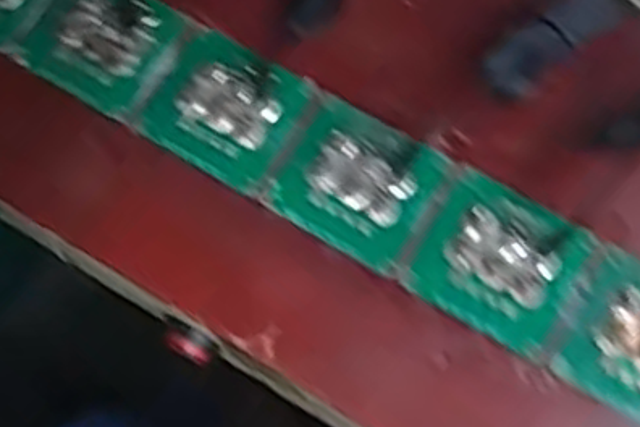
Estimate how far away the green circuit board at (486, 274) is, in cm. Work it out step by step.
Edge pixels: (427, 226), (566, 304)
Physical span ≈ 7.0 cm
Span in pixels = √((566 - 427)² + (304 - 226)²) = 159 px
Focal length ≈ 990 px
Depth = focal length × physical span / span in pixels = 990 × 7.0 / 159 = 43.6 cm
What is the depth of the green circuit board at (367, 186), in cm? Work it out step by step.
Edge pixels: (296, 144), (421, 220)
Physical span ≈ 6.7 cm
Span in pixels = √((421 - 296)² + (220 - 144)²) = 146 px
Depth = focal length × physical span / span in pixels = 990 × 6.7 / 146 = 45.4 cm
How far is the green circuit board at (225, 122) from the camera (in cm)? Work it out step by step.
Edge pixels: (166, 75), (283, 146)
Physical span ≈ 6.5 cm
Span in pixels = √((283 - 166)² + (146 - 75)²) = 137 px
Depth = focal length × physical span / span in pixels = 990 × 6.5 / 137 = 47.0 cm
